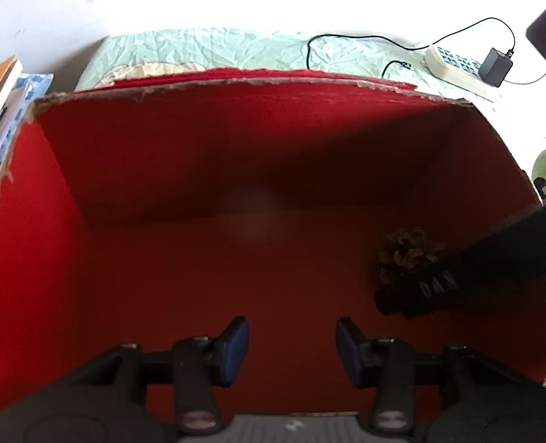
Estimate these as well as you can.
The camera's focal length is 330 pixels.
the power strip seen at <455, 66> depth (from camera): 48.3 cm
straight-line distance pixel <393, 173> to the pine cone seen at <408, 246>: 6.6 cm
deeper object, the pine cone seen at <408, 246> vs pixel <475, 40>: Pixel <475, 40>
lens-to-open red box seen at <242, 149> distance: 21.3 cm
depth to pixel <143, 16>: 43.6 cm
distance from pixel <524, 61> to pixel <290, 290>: 85.1 cm
